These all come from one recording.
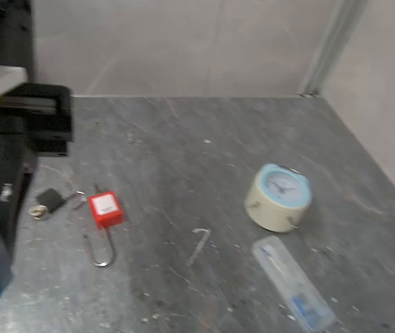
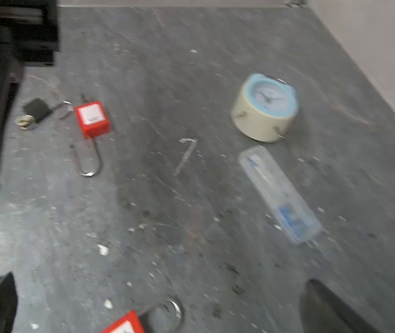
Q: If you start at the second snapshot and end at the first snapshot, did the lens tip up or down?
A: up
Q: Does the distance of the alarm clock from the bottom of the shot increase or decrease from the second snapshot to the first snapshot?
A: decrease
